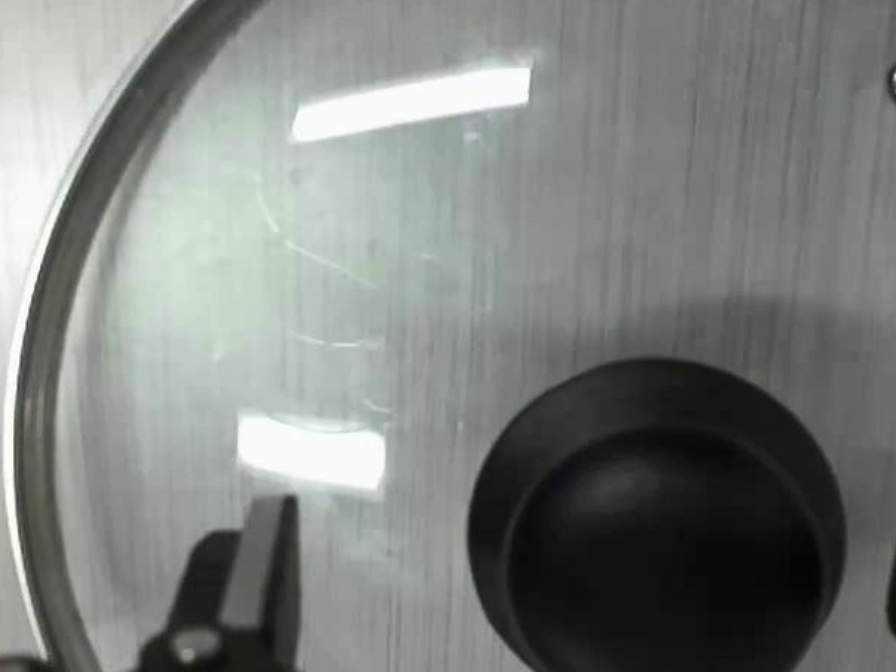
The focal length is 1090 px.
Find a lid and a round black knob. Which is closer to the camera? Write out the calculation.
Lid: at (865, 140), depth ≈ 18.9 cm
Round black knob: at (654, 524), depth ≈ 14.9 cm
Comparison: 14.9 < 18.9
Closer: round black knob
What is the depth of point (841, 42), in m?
0.186
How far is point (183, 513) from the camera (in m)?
0.230
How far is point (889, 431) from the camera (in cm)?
20.2
